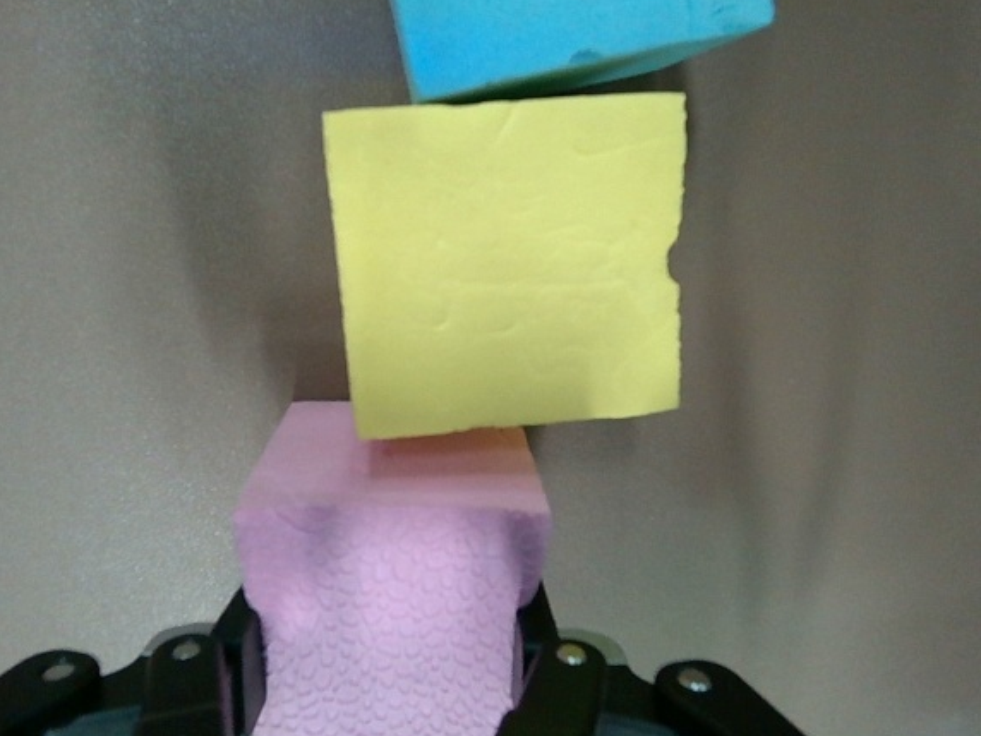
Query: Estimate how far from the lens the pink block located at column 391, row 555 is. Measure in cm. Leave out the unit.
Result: 12.5
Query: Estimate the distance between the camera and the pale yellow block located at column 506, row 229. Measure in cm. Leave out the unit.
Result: 11.7
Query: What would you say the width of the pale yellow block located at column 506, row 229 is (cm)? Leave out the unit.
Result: 6.0
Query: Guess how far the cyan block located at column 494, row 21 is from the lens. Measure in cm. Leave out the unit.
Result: 10.8
